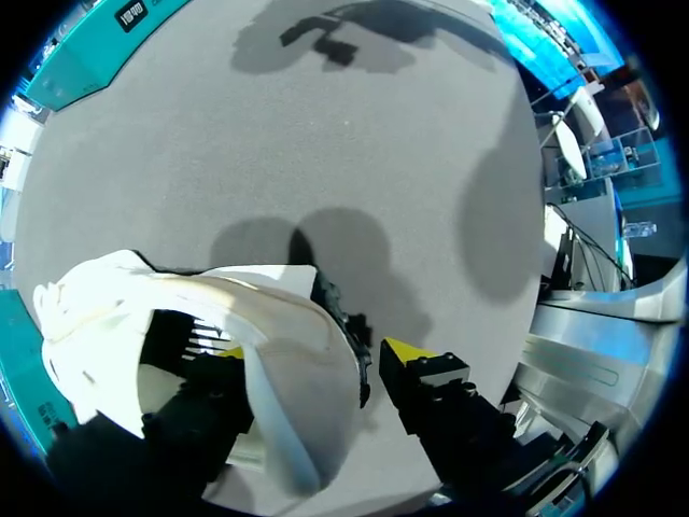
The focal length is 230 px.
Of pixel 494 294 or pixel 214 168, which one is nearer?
pixel 214 168

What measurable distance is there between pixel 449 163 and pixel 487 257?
90mm

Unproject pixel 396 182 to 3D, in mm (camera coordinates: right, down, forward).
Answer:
(45, -57, 162)

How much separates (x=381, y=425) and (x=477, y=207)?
0.697 ft

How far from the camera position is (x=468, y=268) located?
170 millimetres

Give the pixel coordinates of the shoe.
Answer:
[291, 376]

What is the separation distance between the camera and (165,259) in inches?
5.46

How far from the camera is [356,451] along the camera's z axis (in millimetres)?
156

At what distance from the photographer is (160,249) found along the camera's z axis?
0.453 ft

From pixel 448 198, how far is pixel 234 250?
0.557ft

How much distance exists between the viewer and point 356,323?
0.157 m

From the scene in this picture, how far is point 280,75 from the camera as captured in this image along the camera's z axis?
0.150 meters

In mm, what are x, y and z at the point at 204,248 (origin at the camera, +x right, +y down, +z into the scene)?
(-95, -7, 144)

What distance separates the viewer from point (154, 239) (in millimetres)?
137

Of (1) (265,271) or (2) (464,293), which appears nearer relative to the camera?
(1) (265,271)

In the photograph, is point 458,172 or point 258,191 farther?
point 458,172

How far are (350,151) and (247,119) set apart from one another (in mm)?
88

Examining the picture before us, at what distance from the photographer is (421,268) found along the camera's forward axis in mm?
164
